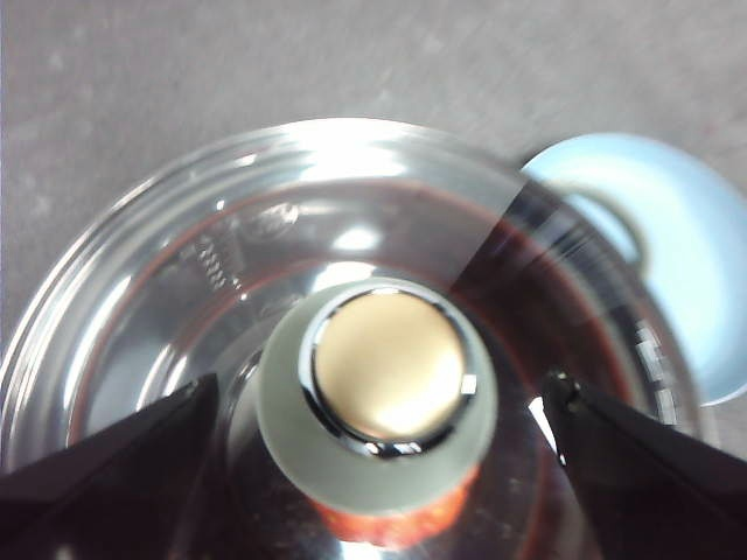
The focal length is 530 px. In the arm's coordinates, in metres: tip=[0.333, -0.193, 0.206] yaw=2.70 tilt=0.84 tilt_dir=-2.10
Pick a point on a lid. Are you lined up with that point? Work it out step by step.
Lid: pixel (172, 292)
Going straight down, the gripper lands at: (381, 388)
Error right in the picture ≈ -0.080 m
Error up in the picture ≈ 0.061 m
Picture right, in the arm's axes = (cos(yaw), sin(yaw)) = (cos(2.70), sin(2.70)) = (-0.904, 0.427)
Picture up, in the arm's axes = (-sin(yaw), cos(yaw)) = (-0.427, -0.904)
Move = error right × picture right + error up × picture up = -0.080 × (-0.904, 0.427) + 0.061 × (-0.427, -0.904) = (0.046, -0.089) m
Target = tip + move = (0.333, -0.193) + (0.046, -0.089) = (0.379, -0.282) m
Length of the move = √(0.046² + (-0.089)²) = 0.100 m
Lined up (within 0.02 m)? 0.100 ≥ 0.02, so no
